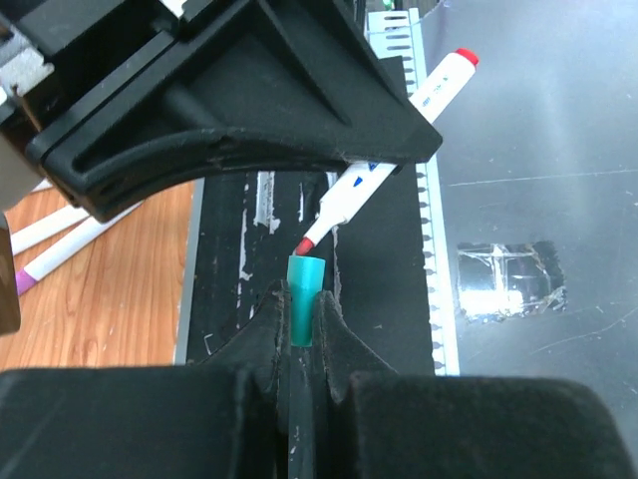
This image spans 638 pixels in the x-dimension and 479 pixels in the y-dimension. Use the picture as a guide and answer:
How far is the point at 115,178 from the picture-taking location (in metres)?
0.109

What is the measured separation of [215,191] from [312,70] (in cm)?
17.5

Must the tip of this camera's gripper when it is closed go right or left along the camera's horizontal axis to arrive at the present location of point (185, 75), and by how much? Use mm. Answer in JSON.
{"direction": "left", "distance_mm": 32}

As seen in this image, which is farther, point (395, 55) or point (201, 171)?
point (395, 55)

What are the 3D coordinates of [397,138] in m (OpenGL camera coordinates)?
(0.027, 0.035, -0.152)

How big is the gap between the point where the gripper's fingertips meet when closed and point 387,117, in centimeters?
6.9

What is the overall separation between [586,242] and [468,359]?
0.101 meters

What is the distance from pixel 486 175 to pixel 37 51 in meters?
0.252

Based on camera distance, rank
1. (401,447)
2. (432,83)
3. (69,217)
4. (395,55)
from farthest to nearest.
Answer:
1. (395,55)
2. (69,217)
3. (432,83)
4. (401,447)

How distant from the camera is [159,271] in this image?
0.277 metres

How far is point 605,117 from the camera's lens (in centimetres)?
28.6

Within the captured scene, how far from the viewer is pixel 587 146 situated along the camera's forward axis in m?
0.280

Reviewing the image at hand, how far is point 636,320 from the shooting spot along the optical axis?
0.782 ft

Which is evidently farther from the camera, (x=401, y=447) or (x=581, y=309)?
(x=581, y=309)

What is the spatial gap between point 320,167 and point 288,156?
0.67 inches

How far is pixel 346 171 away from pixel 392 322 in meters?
0.124

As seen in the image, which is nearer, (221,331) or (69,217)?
(221,331)

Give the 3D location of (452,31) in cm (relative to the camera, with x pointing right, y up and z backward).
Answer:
(9.9, 15.5, -32.4)

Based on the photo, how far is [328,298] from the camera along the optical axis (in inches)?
4.97

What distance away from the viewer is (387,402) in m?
0.033

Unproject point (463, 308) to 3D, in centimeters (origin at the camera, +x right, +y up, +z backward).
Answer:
(8.3, -4.0, -24.9)

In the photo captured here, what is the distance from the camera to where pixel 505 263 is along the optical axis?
256mm

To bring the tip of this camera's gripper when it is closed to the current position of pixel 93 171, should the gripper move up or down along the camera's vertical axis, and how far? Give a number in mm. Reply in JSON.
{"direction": "up", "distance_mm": 37}

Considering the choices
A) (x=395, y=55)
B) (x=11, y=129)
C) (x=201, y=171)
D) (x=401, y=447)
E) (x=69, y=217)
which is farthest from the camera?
(x=395, y=55)

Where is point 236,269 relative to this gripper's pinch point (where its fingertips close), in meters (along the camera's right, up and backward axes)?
(-0.048, 0.001, -0.125)

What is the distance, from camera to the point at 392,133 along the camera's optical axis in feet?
0.498

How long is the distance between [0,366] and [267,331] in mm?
259
